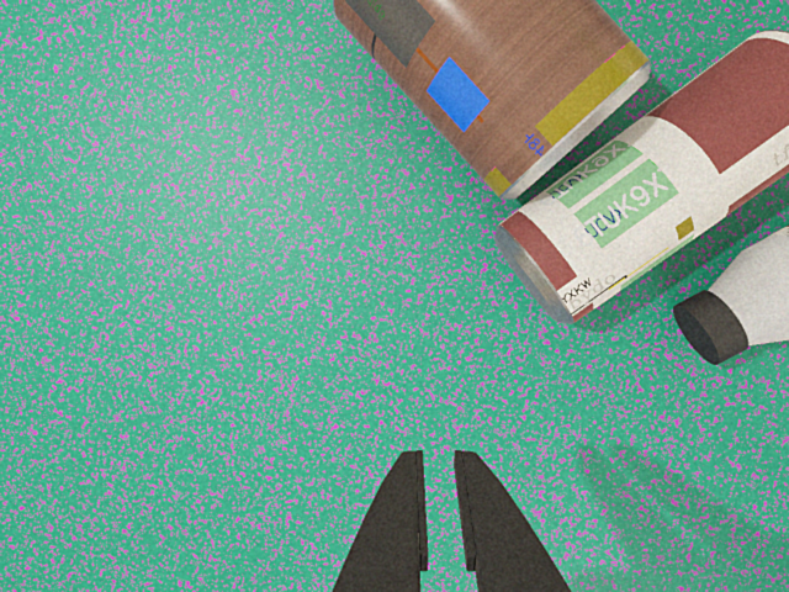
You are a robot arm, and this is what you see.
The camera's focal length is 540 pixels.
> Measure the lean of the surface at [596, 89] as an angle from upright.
82 deg.
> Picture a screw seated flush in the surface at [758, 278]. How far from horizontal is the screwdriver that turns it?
42 deg.
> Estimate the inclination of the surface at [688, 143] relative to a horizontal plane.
20 deg.
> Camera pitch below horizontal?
83 deg.
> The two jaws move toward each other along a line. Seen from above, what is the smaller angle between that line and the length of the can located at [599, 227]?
37 deg.
